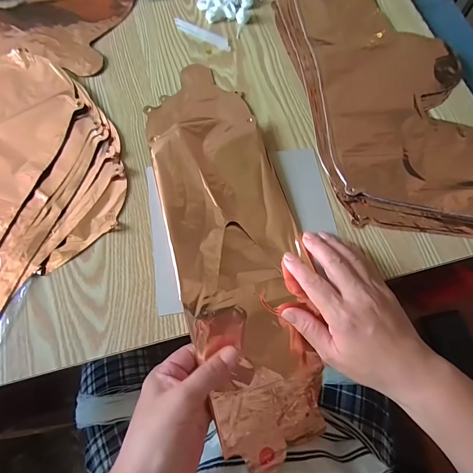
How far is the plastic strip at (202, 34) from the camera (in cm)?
42.6
